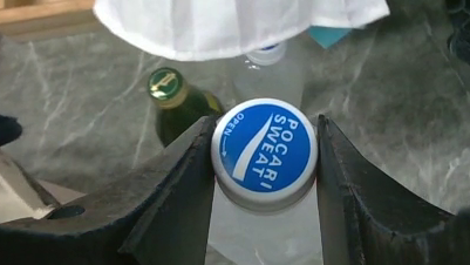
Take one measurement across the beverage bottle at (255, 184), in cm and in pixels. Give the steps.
Actual span ≈ 2.7 cm
Edge pixels: (217, 184), (313, 184)
Apparent span = 313 - 217 = 96 px
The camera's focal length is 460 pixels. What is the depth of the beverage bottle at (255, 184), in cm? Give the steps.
Distance = focal length · actual span / apparent span = 460 · 2.7 / 96 = 12.9 cm
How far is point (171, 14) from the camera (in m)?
0.203
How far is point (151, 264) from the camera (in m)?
0.076
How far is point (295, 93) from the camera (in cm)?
37.4
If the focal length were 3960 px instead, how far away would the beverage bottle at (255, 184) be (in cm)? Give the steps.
Distance = focal length · actual span / apparent span = 3960 · 2.7 / 96 = 111.4 cm
